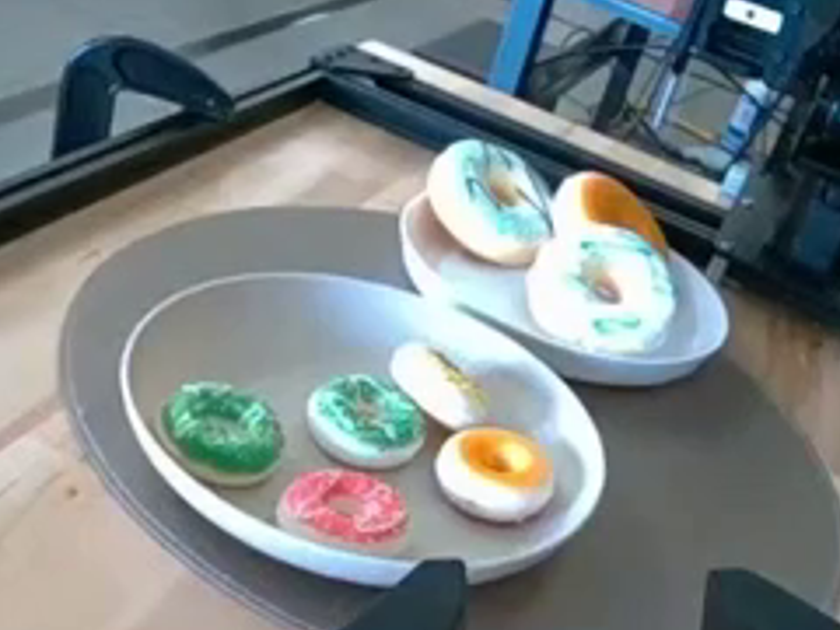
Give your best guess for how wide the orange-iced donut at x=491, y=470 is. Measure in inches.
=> 1.9
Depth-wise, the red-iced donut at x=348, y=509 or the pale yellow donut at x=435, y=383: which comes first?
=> red-iced donut
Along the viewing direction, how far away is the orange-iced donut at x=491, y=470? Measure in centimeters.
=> 46.8
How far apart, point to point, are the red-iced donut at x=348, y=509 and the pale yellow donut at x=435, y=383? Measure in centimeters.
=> 9.2
